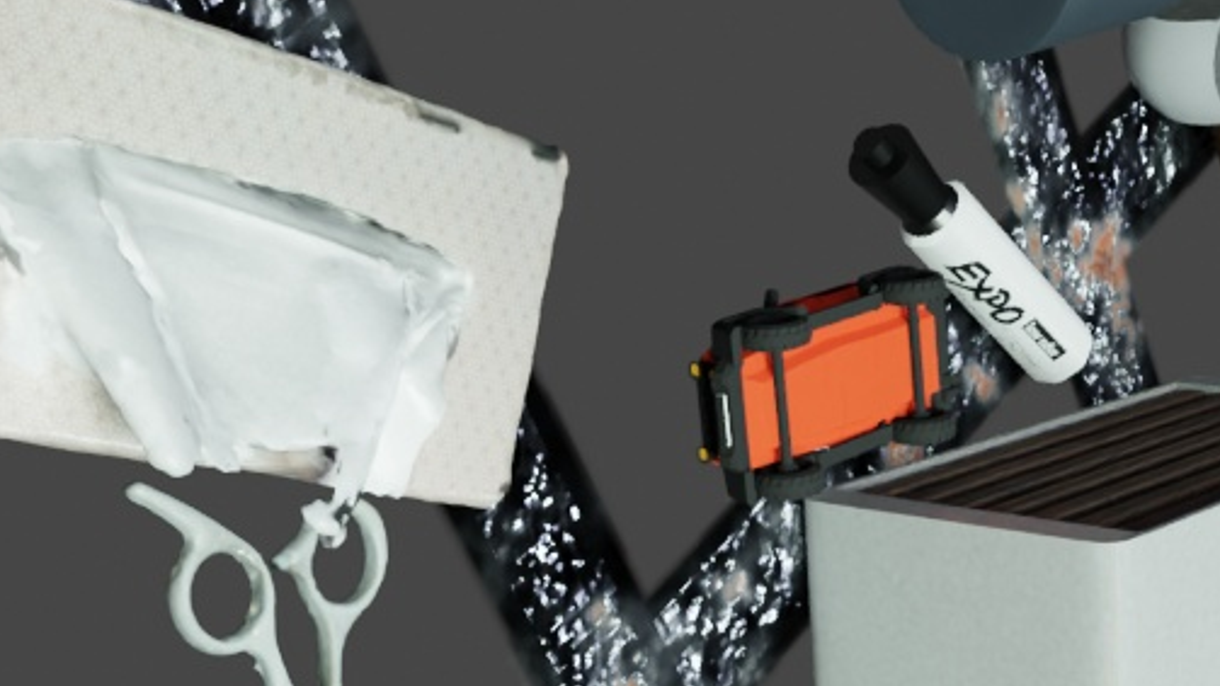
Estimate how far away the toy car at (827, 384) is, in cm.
63.2
